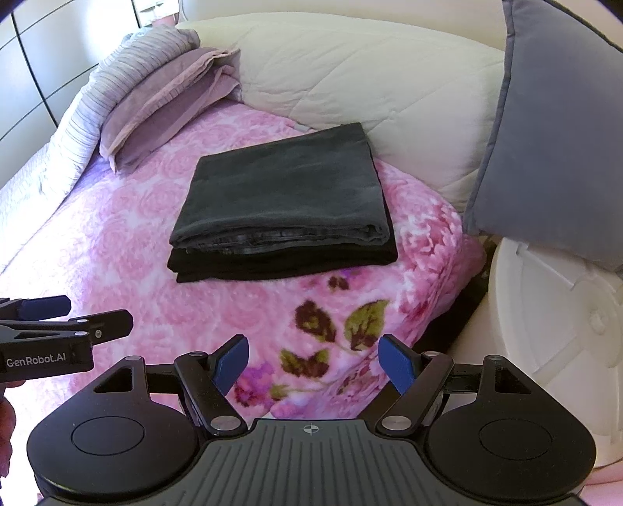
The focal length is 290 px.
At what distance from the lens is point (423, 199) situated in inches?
17.89

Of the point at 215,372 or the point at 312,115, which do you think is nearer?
the point at 215,372

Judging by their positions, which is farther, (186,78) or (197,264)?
(186,78)

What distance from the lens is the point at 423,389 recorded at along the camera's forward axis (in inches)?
2.69

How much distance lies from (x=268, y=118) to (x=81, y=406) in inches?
29.63

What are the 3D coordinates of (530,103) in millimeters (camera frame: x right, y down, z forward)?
(299, -229, 256)

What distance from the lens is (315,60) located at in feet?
1.591

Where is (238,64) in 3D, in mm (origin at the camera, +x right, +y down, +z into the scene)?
(-189, -579, 641)

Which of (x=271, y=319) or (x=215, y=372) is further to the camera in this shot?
(x=271, y=319)

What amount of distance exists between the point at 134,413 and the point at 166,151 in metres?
0.781

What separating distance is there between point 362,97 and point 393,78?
0.257 feet

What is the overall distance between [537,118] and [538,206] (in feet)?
0.438

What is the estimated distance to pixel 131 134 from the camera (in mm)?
605

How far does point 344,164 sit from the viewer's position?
442mm

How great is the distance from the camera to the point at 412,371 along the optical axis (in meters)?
0.089

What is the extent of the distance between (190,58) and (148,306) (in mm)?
653

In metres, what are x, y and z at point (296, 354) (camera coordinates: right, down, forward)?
(-0.013, 0.097, 0.348)

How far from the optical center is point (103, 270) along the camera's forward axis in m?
0.463

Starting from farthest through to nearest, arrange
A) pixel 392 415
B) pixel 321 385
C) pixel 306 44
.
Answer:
pixel 306 44, pixel 321 385, pixel 392 415

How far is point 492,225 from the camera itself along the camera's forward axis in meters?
0.399

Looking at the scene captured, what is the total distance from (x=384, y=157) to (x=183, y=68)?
22.75 inches

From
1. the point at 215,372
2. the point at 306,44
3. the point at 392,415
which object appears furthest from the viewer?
the point at 306,44

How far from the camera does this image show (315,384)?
1.089ft
